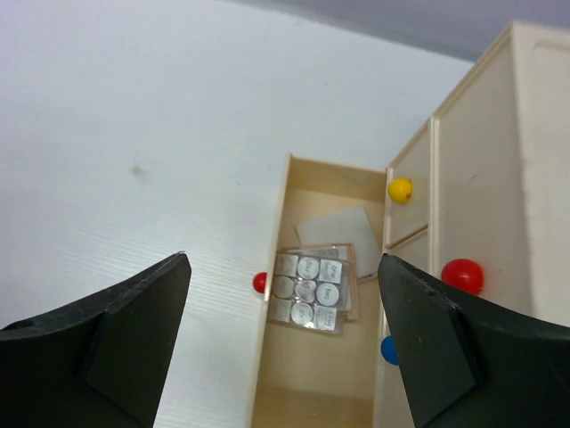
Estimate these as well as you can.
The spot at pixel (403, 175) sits 28 cm from the camera.
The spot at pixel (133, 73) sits 41 cm from the camera.
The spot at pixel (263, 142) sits 40 cm from the camera.
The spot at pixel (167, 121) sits 39 cm from the camera.
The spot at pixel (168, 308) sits 13 cm from the camera.
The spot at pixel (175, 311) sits 13 cm from the camera.
